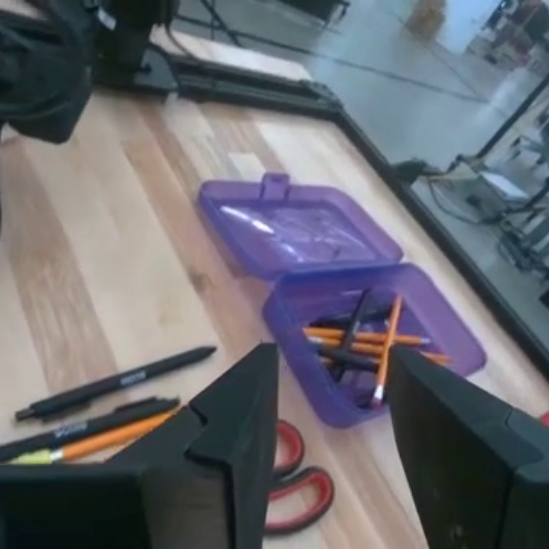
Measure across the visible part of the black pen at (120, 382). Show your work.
Physical size: about 14.3 cm
Opposite edges: (16, 420), (215, 349)
Apparent size = sqrt((215 - 16)^2 + (420 - 349)^2) = 211 px
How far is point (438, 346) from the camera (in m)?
0.529
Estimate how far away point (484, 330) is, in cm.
61.0
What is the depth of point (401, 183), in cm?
73.9
